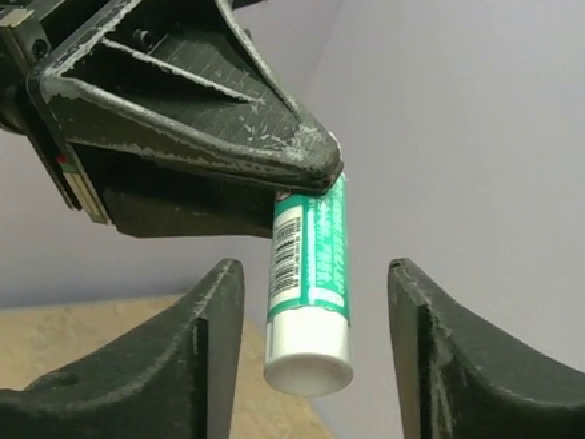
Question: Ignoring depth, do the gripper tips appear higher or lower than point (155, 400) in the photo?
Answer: Higher.

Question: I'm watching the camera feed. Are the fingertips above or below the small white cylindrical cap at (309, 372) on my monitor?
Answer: Above.

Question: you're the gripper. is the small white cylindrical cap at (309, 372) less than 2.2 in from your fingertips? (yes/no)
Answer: Yes.

